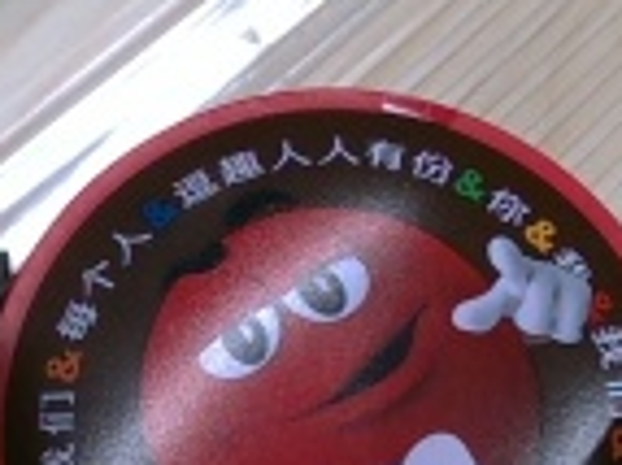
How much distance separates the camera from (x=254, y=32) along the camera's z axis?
0.237 meters

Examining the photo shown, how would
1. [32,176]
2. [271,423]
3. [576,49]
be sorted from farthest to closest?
[576,49] > [32,176] > [271,423]

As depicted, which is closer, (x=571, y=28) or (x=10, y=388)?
(x=10, y=388)

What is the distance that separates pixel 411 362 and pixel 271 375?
0.011 meters

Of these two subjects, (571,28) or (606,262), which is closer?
(606,262)

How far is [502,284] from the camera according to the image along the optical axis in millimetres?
75

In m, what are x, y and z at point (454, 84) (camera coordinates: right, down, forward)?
(0.035, -0.036, 0.238)

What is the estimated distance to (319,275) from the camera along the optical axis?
74 millimetres

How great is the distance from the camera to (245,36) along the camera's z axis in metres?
0.237

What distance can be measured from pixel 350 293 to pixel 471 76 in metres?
0.176

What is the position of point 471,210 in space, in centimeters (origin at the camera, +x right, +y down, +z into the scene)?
(1.3, -0.2, 7.6)

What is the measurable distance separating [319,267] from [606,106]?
0.185 meters

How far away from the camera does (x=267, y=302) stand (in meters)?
0.073

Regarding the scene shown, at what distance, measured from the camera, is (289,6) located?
9.49 inches

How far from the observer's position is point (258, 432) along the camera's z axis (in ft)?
0.230

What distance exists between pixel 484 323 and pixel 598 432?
0.040 ft

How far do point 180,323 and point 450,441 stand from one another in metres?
0.022

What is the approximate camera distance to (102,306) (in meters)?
0.073

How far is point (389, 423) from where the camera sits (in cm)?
7.1

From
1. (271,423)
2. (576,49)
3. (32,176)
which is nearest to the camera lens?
(271,423)

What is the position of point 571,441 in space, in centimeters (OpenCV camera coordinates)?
(2.0, 1.6, 7.3)
